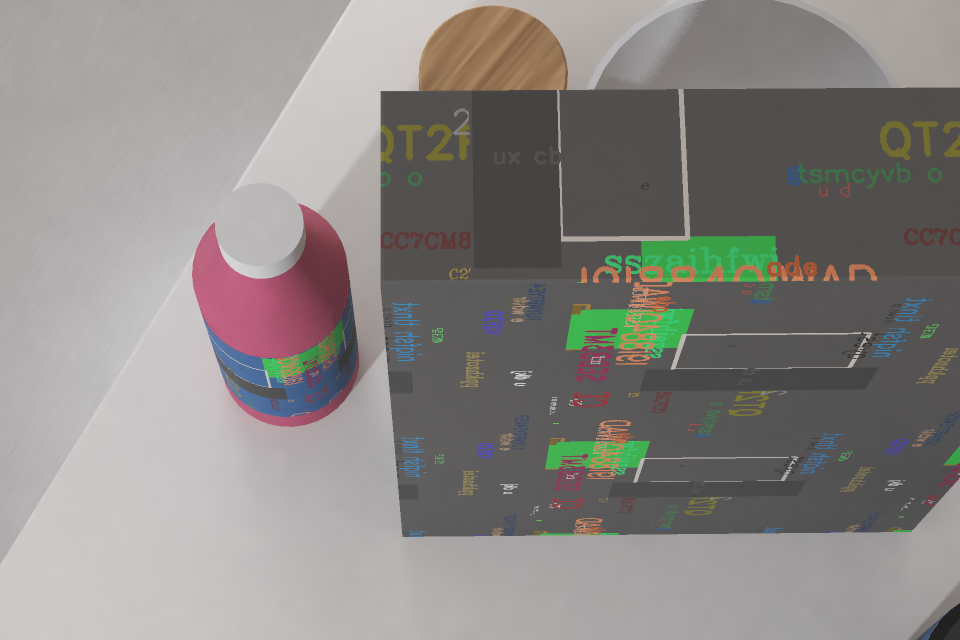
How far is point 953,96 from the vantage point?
0.60 m

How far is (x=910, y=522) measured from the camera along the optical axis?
0.86 metres

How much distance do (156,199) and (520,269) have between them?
1286mm

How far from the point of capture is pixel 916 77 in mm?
941

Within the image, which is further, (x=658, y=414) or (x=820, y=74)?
(x=820, y=74)

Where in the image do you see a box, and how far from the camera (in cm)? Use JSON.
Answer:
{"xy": [671, 309], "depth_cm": 60.8}

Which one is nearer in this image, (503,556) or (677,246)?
(677,246)

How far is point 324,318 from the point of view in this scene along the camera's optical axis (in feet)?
2.58

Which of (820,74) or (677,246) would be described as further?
(820,74)

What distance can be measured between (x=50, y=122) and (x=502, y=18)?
1.03 metres

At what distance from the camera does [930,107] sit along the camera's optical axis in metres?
0.60

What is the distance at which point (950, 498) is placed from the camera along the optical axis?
2.899 feet

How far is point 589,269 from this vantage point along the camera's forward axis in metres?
0.59

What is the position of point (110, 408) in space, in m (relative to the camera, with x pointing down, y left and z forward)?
(0.036, 0.149, 0.890)

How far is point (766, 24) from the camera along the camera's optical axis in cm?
92.1

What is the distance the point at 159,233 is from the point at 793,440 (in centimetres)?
115.3

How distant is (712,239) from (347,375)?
307mm

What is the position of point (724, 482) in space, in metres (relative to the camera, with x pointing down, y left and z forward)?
(0.058, -0.088, 0.796)
